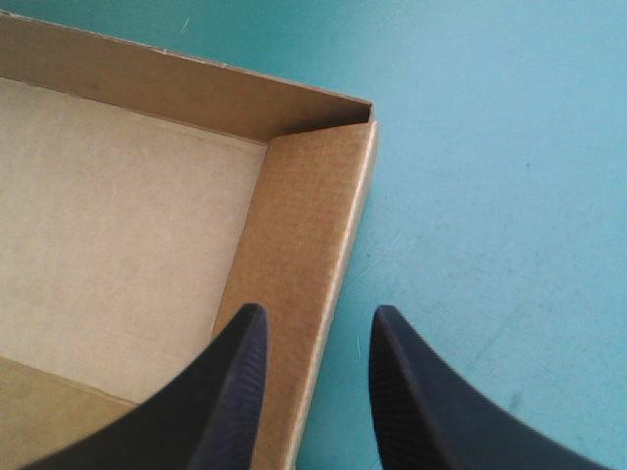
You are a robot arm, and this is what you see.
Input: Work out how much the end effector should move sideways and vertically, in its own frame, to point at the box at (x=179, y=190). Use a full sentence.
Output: In the gripper frame, pointing the fingers straight at the box at (x=179, y=190) calls for a shift of 8.8 centimeters left and 2.4 centimeters down.
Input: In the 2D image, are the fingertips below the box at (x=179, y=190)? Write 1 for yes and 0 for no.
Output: 1.
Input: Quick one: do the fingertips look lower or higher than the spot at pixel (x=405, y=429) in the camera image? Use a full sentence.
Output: The fingertips are higher in the camera image.
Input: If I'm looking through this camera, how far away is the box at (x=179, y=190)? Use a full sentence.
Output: The z-distance from the camera to the box is 31.3 centimeters.
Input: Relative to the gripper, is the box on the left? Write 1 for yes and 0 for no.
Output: 1
